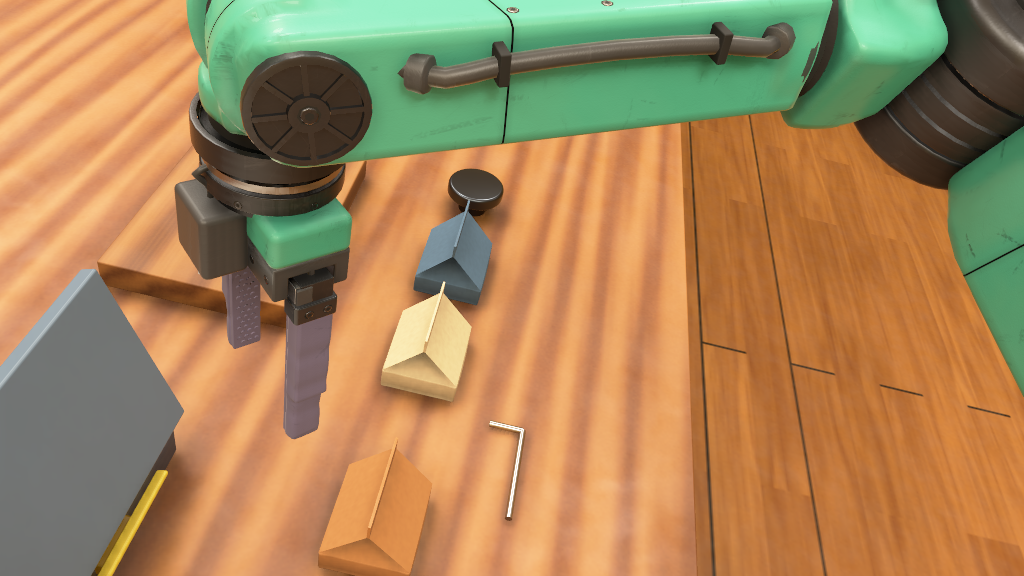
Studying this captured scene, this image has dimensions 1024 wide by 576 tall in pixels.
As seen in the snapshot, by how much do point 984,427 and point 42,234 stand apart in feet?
7.653

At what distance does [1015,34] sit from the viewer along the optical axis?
0.958 ft

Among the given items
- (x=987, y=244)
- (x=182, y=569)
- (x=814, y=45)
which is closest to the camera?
(x=814, y=45)

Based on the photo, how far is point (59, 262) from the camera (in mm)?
760

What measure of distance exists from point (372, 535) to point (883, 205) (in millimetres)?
2897

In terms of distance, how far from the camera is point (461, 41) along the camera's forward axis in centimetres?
25.6

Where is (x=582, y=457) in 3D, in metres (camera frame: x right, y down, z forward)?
(0.062, 0.150, 0.714)

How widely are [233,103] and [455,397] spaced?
0.498m

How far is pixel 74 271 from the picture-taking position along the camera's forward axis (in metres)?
0.756

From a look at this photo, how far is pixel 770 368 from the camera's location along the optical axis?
2.244m

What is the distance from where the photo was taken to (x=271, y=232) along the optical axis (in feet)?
1.133

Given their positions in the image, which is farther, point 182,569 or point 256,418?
point 256,418

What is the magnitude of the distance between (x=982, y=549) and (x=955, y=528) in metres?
0.070

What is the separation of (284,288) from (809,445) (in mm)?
1948

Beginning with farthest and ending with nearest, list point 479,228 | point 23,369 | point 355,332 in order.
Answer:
point 479,228
point 355,332
point 23,369

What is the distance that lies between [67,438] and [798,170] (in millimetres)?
2967

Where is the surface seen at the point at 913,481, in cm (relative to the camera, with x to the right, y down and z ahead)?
(101.7, 49.0, 204.5)

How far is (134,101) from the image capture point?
96.6 cm

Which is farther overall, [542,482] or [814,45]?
[542,482]

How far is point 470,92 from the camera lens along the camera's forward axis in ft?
0.887

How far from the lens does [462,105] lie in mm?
273

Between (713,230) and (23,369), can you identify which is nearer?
(23,369)

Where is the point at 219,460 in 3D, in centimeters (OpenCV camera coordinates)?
(-23.3, 13.7, 64.3)
